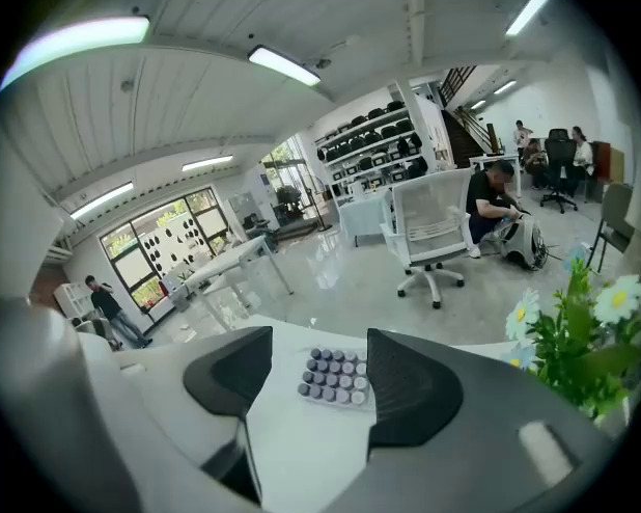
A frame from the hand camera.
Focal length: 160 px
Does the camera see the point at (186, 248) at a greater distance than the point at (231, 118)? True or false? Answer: true
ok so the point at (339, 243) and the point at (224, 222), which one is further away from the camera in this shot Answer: point at (224, 222)
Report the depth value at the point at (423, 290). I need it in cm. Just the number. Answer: 112
